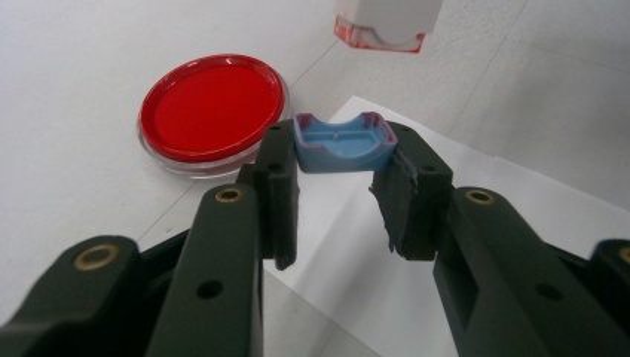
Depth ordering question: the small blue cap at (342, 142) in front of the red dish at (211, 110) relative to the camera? yes
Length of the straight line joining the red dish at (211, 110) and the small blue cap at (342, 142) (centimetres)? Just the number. 10.8
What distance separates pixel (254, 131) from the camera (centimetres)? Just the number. 15.5
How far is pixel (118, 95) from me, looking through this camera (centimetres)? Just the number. 19.9
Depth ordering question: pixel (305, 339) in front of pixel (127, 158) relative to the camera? yes
